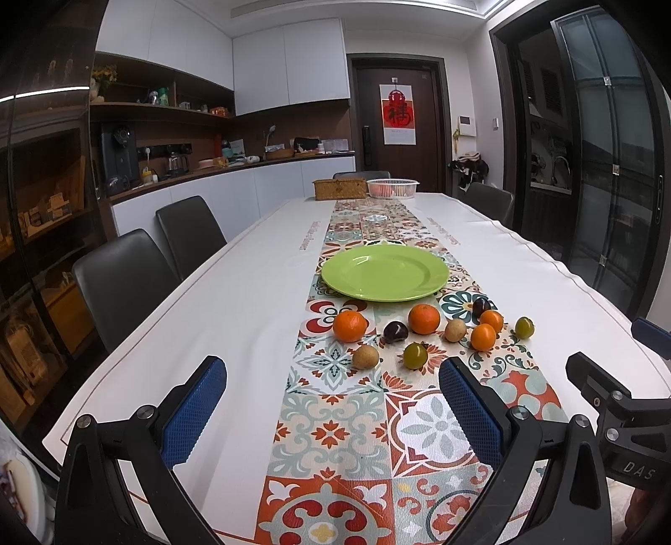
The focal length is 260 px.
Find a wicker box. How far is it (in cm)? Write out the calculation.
Position in the image: (346, 188)
Edge pixels: (315, 190), (366, 187)
Apparent size = √((366 − 315)² + (190 − 187)²) = 51 px
Actual size ≈ 25.1 cm
Distance from the camera = focal length × actual size ÷ apparent size = 260 × 25.1 ÷ 51 = 128.0 cm
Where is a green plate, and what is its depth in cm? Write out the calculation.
Position in the image: (388, 273)
Edge pixels: (321, 272), (448, 272)
Apparent size = 448 − 321 = 127 px
Actual size ≈ 21.6 cm
Distance from the camera = focal length × actual size ÷ apparent size = 260 × 21.6 ÷ 127 = 44.2 cm
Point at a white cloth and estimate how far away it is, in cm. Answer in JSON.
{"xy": [238, 309], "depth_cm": 39.2}
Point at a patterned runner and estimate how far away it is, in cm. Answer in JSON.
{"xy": [373, 460], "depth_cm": 17.0}
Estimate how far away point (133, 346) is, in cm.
30.8
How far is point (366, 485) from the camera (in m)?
0.15
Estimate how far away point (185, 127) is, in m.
1.54
